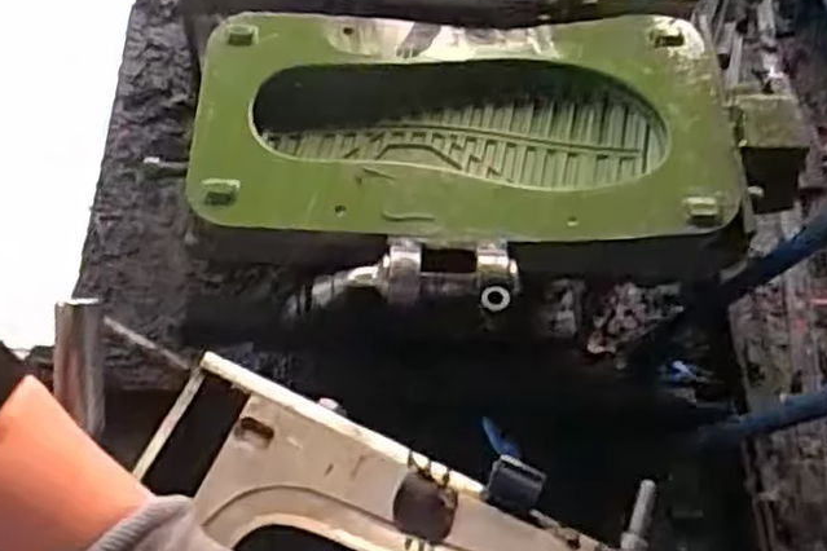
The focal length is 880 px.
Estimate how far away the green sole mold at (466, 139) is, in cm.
56.8
